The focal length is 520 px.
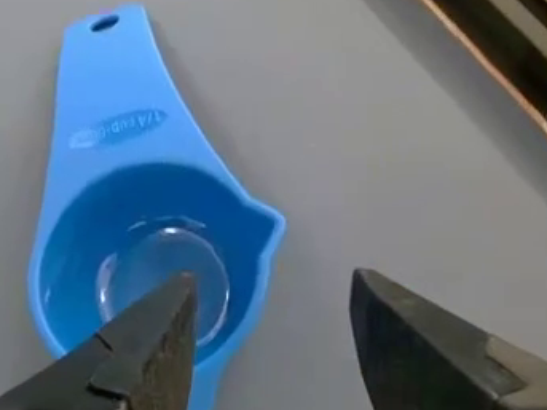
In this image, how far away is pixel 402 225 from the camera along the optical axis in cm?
14.4

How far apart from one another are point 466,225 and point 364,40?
0.063 m

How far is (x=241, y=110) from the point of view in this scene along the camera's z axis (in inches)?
6.15

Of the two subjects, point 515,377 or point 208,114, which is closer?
point 515,377

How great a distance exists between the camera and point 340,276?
0.462ft

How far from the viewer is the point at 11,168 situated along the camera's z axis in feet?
0.505

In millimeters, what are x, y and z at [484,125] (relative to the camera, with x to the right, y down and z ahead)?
(59, -23, 151)

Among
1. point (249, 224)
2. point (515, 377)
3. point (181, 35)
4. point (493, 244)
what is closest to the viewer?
point (515, 377)

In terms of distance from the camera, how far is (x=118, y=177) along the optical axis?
123mm

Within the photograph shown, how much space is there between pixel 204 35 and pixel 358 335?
10.7cm

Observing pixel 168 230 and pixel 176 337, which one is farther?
pixel 168 230

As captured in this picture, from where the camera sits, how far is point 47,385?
5.9cm

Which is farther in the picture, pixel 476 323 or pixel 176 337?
pixel 476 323

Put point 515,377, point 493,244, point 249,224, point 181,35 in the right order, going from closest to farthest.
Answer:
point 515,377, point 249,224, point 493,244, point 181,35

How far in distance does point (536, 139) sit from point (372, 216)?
2.01 inches

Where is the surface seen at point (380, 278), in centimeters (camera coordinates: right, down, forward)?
(2.1, 1.4, 10.2)

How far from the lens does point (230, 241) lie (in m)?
0.129

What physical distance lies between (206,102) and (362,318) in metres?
0.086

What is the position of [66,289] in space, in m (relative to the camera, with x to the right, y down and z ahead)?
(-0.050, 0.020, 0.122)

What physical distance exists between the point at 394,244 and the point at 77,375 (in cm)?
10.0

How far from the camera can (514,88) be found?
15.4 cm

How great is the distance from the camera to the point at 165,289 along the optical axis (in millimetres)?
91

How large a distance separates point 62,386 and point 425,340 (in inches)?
1.98
